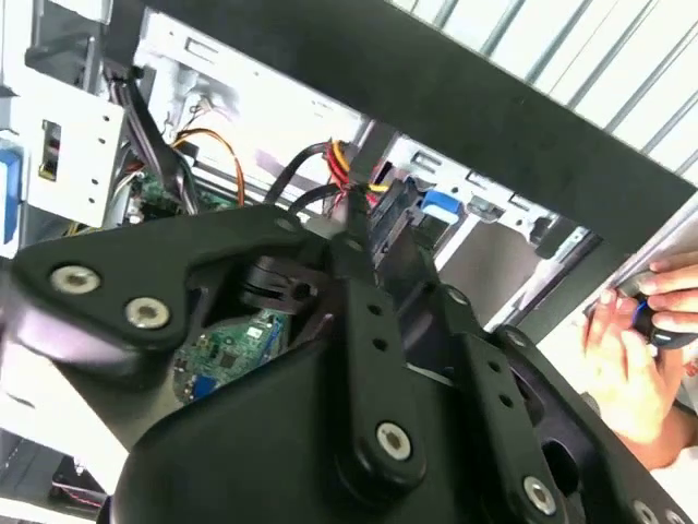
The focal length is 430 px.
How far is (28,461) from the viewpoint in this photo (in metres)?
0.353

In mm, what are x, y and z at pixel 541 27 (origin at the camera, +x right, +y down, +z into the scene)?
(134, -160, 296)

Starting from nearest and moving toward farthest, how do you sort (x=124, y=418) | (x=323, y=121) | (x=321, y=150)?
(x=124, y=418)
(x=323, y=121)
(x=321, y=150)

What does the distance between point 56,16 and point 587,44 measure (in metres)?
0.317

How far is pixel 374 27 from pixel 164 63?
0.541ft

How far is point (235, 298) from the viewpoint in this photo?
0.102m

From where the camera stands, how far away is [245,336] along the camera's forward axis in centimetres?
44.1

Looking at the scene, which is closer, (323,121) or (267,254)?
(267,254)

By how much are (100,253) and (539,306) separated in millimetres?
191

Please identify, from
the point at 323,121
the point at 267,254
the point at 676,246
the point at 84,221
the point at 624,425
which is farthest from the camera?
the point at 624,425

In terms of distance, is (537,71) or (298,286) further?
(537,71)

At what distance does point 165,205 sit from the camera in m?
0.356

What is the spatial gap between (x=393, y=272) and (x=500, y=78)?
0.251 ft

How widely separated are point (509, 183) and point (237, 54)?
0.113 metres

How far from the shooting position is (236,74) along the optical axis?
0.499 feet

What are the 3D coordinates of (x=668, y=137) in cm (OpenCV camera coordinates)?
(25.3, -9.7, 33.7)

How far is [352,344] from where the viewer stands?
0.078 metres

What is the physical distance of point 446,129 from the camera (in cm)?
15.9

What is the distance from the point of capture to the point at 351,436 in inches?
2.43

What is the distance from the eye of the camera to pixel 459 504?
0.067m

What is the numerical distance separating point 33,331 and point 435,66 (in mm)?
137

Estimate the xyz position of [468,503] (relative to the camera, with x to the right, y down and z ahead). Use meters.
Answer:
(0.019, 0.038, 0.068)
